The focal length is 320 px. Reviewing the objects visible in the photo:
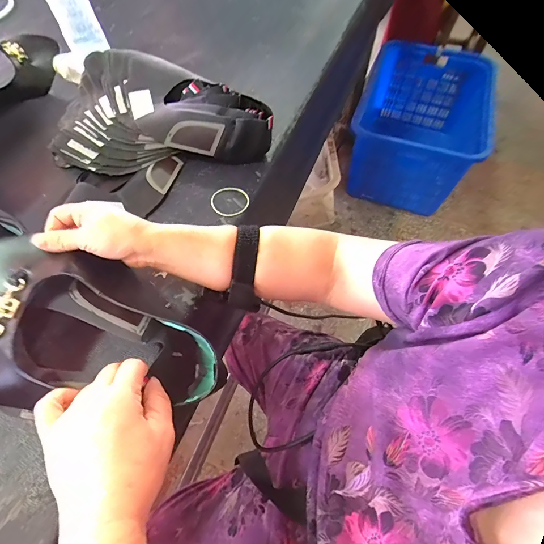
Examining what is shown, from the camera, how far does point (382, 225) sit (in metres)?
1.263

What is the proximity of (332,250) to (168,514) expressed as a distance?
45.6 centimetres

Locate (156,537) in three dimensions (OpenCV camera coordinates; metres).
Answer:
(-0.159, 0.366, 0.444)

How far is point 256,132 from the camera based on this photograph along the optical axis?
0.434 m

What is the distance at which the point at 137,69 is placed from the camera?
18.92 inches

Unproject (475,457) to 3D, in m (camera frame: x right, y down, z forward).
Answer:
(0.124, 0.113, 0.197)

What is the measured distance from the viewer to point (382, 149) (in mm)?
1093

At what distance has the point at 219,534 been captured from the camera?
405mm

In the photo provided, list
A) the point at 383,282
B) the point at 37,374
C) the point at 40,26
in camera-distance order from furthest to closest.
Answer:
the point at 40,26
the point at 37,374
the point at 383,282

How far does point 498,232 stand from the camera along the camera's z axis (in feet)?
4.246

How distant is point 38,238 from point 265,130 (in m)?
0.295

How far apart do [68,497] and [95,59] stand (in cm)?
56.5

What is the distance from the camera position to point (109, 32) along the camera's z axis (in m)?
0.703

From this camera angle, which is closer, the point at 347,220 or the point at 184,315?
the point at 184,315

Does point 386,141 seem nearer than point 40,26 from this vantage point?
No

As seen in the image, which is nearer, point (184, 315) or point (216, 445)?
point (184, 315)

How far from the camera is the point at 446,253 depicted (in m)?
0.228

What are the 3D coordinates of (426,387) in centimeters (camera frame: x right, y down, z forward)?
(10.8, 8.0, 22.4)

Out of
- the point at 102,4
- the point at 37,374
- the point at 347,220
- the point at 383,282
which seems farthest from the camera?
the point at 347,220

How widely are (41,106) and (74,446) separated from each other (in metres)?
0.624

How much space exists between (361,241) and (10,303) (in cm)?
31.4

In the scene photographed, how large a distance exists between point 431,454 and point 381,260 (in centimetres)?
14.2

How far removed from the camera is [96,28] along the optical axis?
1.801ft
